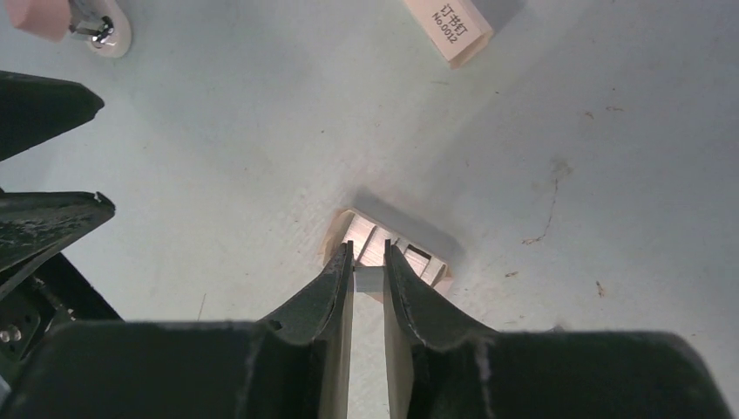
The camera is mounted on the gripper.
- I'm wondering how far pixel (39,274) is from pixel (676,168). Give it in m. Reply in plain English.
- Pixel (676,168) and pixel (39,274) are 0.399 m apart.
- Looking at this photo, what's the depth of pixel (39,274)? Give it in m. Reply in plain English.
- Relative to the camera, pixel (39,274) sits at a depth of 0.280 m.
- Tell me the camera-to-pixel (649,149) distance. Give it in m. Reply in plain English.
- Measured from the camera, pixel (649,149) is 0.148 m away.
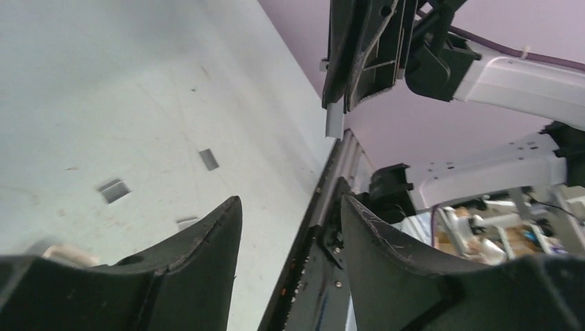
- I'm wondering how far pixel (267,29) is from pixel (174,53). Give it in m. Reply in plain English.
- Pixel (174,53) and pixel (267,29) are 0.302 m apart.
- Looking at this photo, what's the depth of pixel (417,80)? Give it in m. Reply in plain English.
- Relative to the camera, pixel (417,80) sits at a depth of 0.330 m.
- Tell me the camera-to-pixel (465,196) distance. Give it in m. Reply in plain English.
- Measured from the camera, pixel (465,196) is 0.440 m away.
